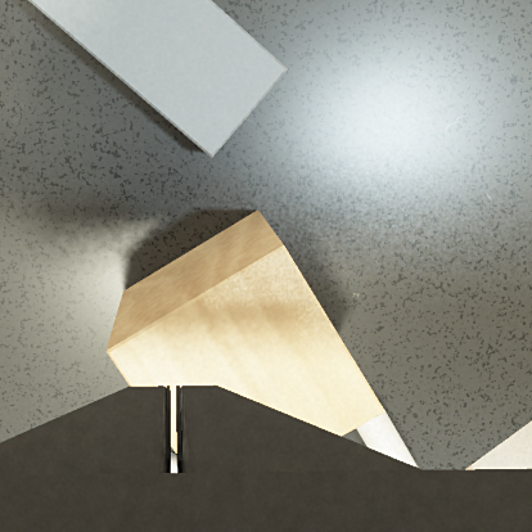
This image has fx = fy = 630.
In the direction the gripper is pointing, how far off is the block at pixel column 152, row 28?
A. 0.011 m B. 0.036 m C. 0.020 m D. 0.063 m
D
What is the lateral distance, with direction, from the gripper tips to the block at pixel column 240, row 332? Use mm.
16 mm to the right
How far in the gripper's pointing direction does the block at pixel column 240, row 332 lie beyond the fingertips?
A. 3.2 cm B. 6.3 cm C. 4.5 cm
A
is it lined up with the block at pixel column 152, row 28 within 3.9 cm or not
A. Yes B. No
B
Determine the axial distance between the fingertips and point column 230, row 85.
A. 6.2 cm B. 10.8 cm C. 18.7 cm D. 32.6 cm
A
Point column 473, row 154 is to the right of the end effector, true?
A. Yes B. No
A
